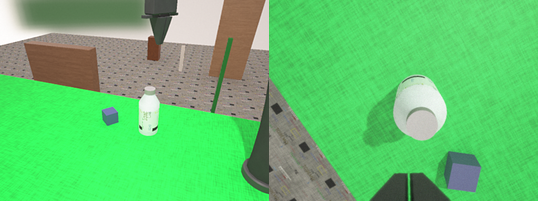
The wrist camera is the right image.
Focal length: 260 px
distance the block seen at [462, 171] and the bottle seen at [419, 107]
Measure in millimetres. 163 millimetres
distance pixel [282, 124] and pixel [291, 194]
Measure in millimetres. 345 millimetres
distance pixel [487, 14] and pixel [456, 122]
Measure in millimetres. 159 millimetres
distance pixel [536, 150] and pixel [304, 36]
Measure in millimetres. 382 millimetres
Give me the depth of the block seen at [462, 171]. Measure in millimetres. 371 millimetres
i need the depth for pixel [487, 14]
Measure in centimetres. 36.1 centimetres
